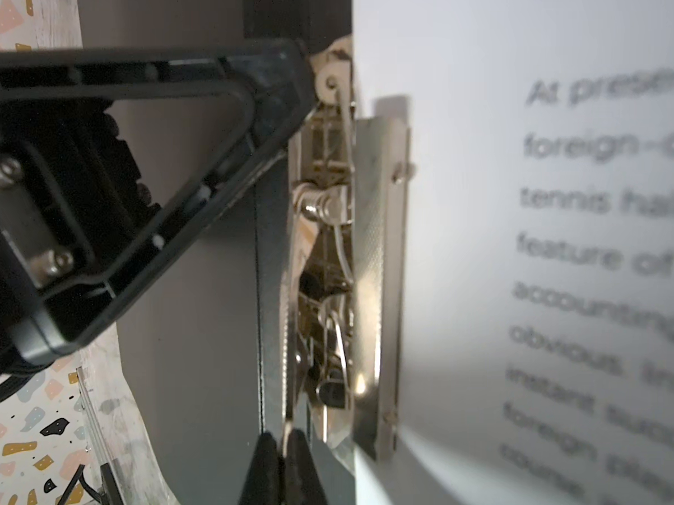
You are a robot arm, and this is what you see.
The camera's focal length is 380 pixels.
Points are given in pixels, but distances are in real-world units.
**distance from point x=361, y=396 to point x=661, y=161?**
roughly 2.5 inches

**Find the depth of point x=361, y=396.**
roughly 3.4 inches

**What depth does the camera see point x=47, y=358 at?**
roughly 3.2 inches

**How far does point x=661, y=161 lie from the point of view of this shot?**
roughly 2.0 inches

**Depth of point x=188, y=476 from the viewer?**
roughly 8.3 inches

